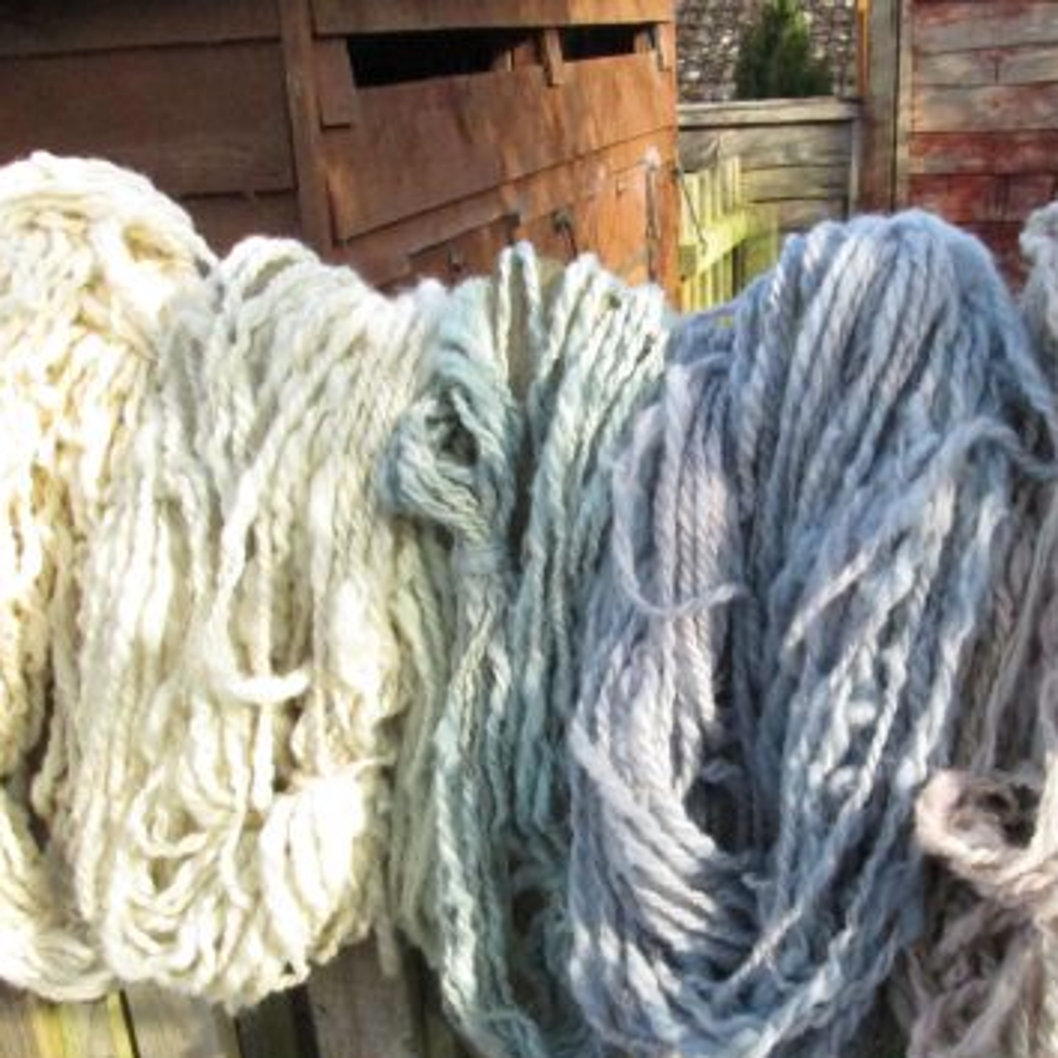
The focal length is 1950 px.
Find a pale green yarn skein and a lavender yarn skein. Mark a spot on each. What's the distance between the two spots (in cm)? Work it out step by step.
Pale green yarn skein: pixel (506, 635), depth ≈ 94.6 cm
Lavender yarn skein: pixel (793, 661), depth ≈ 88.8 cm
Offset in the image plane ≈ 13.5 cm
Depth offset = 94.6 - 88.8 = 5.8 cm
Total distance = √(offset in the image plane² + depth offset²) = √(13.5² + 5.8²) = 14.7 cm
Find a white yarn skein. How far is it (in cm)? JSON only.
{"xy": [1, 533], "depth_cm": 98.6}
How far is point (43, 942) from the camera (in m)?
1.06
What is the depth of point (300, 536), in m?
0.96
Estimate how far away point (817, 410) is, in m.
0.90
